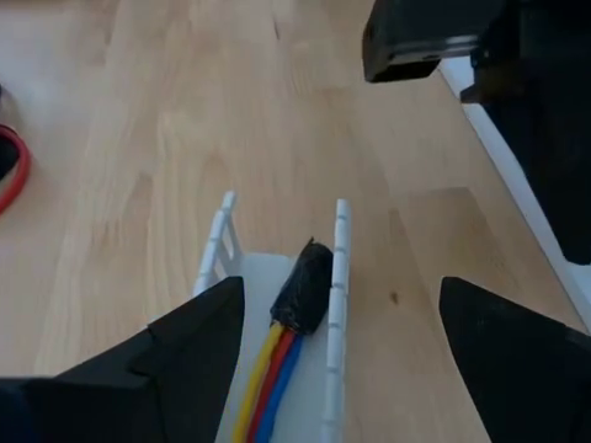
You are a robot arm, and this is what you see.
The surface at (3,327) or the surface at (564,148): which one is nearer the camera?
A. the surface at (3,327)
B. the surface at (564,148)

B

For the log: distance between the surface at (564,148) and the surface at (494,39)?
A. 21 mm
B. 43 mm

B

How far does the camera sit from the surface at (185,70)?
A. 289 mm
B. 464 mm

A

